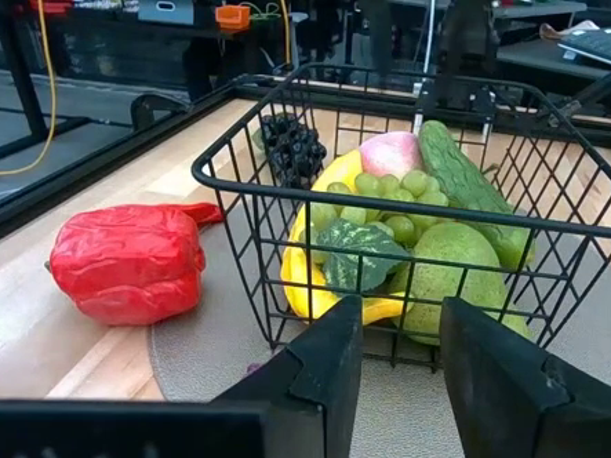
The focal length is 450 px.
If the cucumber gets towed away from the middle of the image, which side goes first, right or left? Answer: right
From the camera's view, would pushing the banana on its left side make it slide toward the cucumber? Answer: yes
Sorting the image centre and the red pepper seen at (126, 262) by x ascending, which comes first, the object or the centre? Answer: the object
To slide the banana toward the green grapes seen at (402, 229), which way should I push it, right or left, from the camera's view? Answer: right
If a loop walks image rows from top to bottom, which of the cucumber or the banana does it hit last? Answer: the banana
